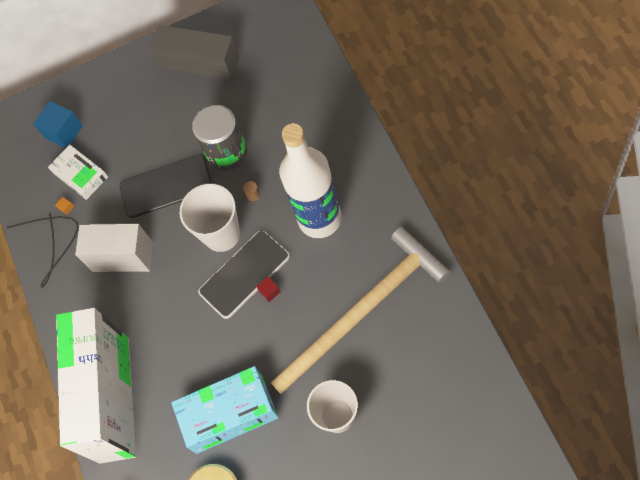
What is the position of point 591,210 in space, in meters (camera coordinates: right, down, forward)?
(0.661, -0.072, 2.249)

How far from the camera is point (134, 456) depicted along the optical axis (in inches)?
57.42

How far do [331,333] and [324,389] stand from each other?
10.3 centimetres

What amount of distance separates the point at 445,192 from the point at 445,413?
3.199ft

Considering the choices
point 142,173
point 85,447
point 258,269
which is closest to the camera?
point 85,447

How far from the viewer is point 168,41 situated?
5.516 ft

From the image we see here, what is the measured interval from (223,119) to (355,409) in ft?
1.752

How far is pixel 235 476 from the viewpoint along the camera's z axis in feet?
4.616

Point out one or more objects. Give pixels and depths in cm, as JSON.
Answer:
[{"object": "cylinder", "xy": [251, 191], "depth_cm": 158.5}, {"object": "bottle", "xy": [309, 185], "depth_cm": 139.1}]

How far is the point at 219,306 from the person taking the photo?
1537 millimetres

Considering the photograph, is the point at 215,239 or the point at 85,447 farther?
the point at 215,239

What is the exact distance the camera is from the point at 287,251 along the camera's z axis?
156.0cm

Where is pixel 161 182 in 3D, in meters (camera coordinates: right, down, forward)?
(-0.281, -0.102, 1.640)

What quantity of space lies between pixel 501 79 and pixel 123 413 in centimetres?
142.8

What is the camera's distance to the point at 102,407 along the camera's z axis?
1.349 m

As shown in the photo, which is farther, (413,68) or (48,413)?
(413,68)

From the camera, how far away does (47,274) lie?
1.605 metres

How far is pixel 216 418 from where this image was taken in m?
1.411
